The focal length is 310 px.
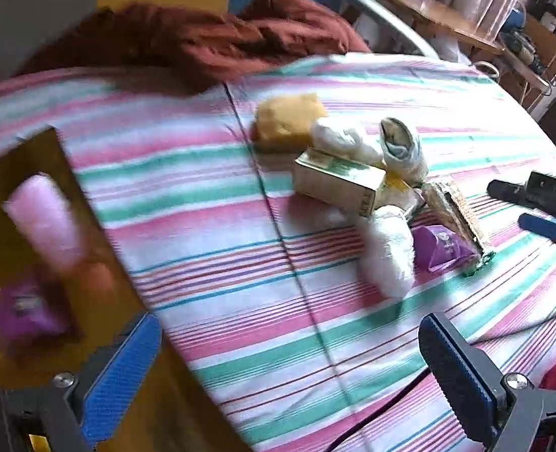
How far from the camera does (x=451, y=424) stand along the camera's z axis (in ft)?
0.585

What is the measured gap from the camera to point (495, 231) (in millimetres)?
306

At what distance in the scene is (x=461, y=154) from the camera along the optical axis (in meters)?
0.376

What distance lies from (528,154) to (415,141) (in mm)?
410

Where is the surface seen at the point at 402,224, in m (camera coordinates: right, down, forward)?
(0.098, -0.001, 0.231)

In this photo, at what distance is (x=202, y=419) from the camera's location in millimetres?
163

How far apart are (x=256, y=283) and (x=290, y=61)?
29.9 cm

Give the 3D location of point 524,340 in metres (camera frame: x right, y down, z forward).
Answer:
(0.255, 0.121, 0.230)

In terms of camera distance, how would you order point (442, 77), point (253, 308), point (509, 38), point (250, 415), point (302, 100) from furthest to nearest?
point (509, 38)
point (442, 77)
point (302, 100)
point (253, 308)
point (250, 415)

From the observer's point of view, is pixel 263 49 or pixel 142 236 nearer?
pixel 142 236

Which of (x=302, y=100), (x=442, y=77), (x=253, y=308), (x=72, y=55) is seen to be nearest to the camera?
(x=253, y=308)

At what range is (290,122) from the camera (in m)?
0.279

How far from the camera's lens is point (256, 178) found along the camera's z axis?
0.271 m

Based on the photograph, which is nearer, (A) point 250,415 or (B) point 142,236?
(A) point 250,415

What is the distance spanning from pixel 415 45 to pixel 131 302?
31.21 inches

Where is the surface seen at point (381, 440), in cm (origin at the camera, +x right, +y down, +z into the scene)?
(7.0, 14.9, 16.8)

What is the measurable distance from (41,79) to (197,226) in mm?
330

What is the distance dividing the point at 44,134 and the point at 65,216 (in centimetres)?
9.4

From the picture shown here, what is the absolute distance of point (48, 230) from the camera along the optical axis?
0.154 metres

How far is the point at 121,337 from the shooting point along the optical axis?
0.287 ft

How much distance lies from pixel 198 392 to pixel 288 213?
0.508 feet

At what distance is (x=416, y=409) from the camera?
0.184 metres

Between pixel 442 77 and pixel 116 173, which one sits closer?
pixel 116 173
